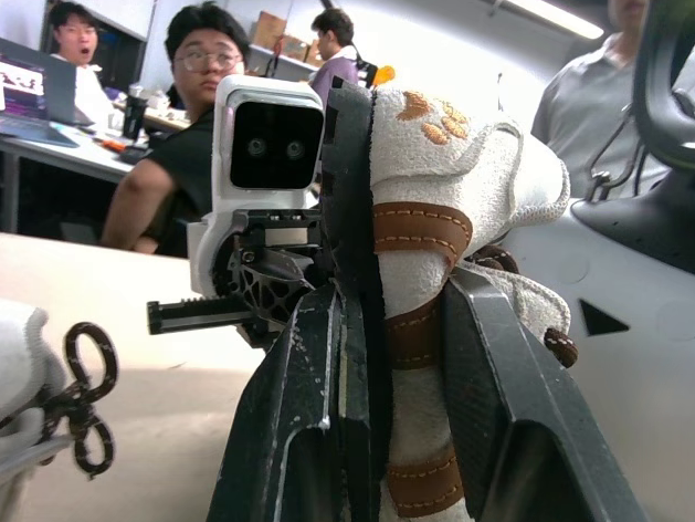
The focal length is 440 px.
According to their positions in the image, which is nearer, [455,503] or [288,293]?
[455,503]

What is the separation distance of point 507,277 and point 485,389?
43 mm

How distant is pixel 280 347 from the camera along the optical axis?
0.070 meters

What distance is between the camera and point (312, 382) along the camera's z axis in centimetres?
6.4

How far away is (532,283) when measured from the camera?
101 mm

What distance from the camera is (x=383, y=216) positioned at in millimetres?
89

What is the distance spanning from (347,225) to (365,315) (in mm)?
19

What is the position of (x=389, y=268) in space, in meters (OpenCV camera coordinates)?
(0.009, 0.001, 0.089)

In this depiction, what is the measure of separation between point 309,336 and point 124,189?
3.130 ft

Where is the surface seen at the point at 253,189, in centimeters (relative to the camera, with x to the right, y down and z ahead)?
(-4.2, -3.2, 19.5)

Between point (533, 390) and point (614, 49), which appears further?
point (614, 49)

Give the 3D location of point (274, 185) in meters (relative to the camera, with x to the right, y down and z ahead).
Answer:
(-0.033, -0.035, 0.197)

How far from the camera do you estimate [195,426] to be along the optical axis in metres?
0.354

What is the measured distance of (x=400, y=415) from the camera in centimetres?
9.0

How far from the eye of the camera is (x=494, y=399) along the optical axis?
60 millimetres

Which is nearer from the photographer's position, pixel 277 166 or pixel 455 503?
pixel 455 503

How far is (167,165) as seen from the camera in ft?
2.989

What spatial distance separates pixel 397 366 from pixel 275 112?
13.0cm

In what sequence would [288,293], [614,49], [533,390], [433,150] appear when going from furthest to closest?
[614,49] → [288,293] → [433,150] → [533,390]

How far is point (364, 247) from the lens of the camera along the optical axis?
0.092 metres

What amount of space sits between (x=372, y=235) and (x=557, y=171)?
0.061 m

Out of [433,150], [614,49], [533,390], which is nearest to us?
[533,390]
